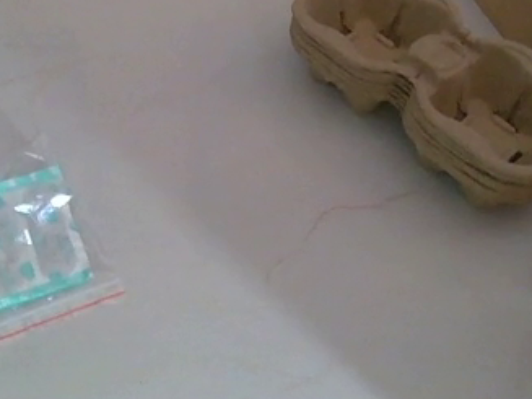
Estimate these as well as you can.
The cardboard cup carrier stays where it is. Does the small zip bag at x=23, y=253 need to be moved left or right to reach it?
=> right
Against the cardboard cup carrier, is the small zip bag at x=23, y=253 down or up in the picture?
=> down
